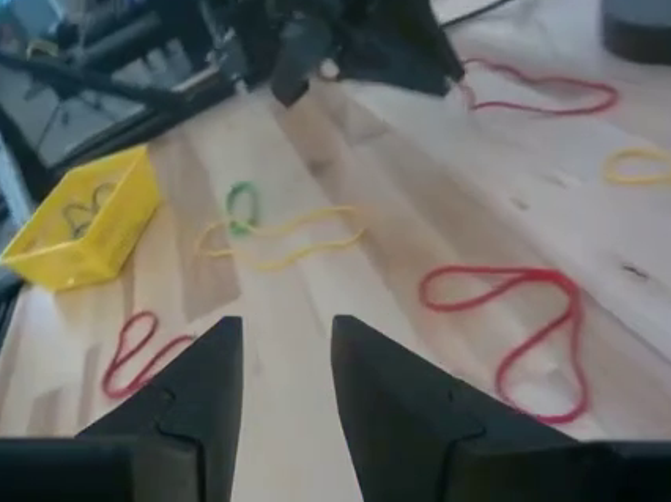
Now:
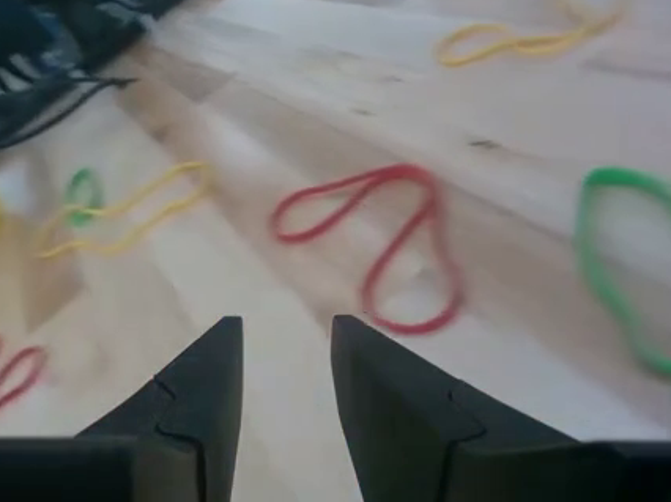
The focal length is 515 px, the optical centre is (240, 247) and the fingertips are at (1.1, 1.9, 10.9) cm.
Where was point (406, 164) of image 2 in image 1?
[556, 270]
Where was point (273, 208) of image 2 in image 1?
[423, 273]
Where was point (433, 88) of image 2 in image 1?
[595, 202]
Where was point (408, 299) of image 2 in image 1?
[538, 392]
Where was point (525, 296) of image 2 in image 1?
[646, 421]
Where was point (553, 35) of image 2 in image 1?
out of view
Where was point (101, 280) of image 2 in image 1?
[255, 293]
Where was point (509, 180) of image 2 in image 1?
[655, 314]
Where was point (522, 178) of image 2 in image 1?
[666, 315]
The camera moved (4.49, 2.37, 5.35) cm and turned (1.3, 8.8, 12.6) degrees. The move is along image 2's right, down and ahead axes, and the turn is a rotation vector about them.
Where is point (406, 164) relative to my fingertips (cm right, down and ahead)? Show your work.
In image 1: (556, 270)
Lens distortion: small
Corrected for the turn = (556, 270) rotated by (-1.3, -8.8, -12.6) degrees = (455, 223)
Disparity in y = 223 - 164 = 59 px
Pixels from centre = 223 - 247 = -24 px
Depth = (focal length * move down - pixels from centre * move ahead) / disparity = (515 * 2.37 - (-24) * 5.35) / 59 = (1220.55 - (-128.4)) / 59 = 1348.95 / 59 = 22.9 cm
Right of the camera = (x - centre x) * depth / focal length = (406 - 240) * 22.9 / 515 = 7.4 cm
Down from the camera = (y - centre y) * depth / focal length = (164 - 247) * 22.9 / 515 = -3.7 cm
Offset = (right, down, depth) - fingertips = (7.4, -3.7, 22.9) - (1.1, 1.9, 10.9) = (6.3, -5.6, 12.0) cm
Between the fingers? no
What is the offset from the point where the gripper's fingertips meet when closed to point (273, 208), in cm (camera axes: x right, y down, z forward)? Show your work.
In image 1: (423, 273)
Lens distortion: small
Corrected for the turn = (423, 273) rotated by (-1.3, -8.8, -12.6) degrees = (341, 253)
Disparity in x = 341 - 273 = 68 px
Pixels from centre = 341 - 240 = 101 px
Depth = (focal length * move right - pixels from centre * move ahead) / disparity = (515 * 4.49 - 101 * 5.35) / 68 = (2312.35 - 540.35) / 68 = 1772 / 68 = 26.1 cm
Right of the camera = (x - centre x) * depth / focal length = (273 - 240) * 26.1 / 515 = 1.7 cm
Down from the camera = (y - centre y) * depth / focal length = (208 - 247) * 26.1 / 515 = -2.0 cm
Offset = (right, down, depth) - fingertips = (1.7, -2.0, 26.1) - (1.1, 1.9, 10.9) = (0.6, -3.9, 15.2) cm
Between the fingers? no
